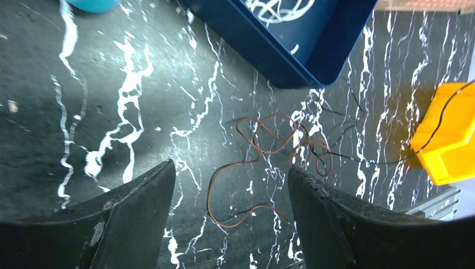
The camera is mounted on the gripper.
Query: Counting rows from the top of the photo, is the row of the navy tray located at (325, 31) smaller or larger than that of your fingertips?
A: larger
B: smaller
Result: B
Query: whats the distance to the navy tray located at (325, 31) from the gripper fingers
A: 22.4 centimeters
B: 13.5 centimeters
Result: A
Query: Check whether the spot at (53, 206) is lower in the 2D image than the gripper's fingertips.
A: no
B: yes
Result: B
